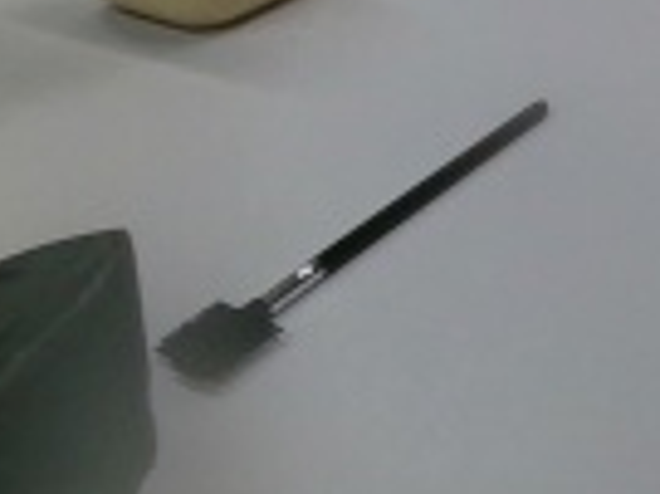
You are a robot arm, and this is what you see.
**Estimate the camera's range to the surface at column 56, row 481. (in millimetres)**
76 millimetres

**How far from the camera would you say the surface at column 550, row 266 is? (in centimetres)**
29.3 centimetres

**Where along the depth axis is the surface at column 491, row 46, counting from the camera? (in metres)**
0.416 metres

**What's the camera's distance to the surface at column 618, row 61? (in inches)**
15.4 inches

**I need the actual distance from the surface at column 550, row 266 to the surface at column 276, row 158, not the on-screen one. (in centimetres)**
11.3 centimetres

